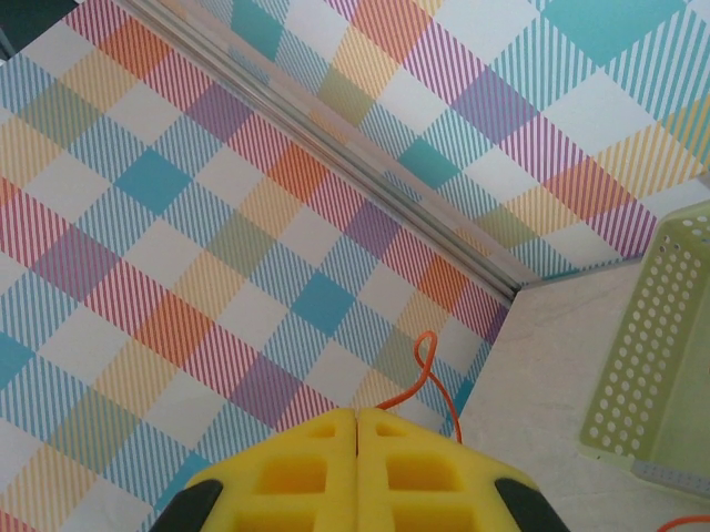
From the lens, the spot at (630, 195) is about 56.3 cm away.
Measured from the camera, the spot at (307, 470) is 7.2 cm away.
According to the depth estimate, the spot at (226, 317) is 70.7 cm from the camera.
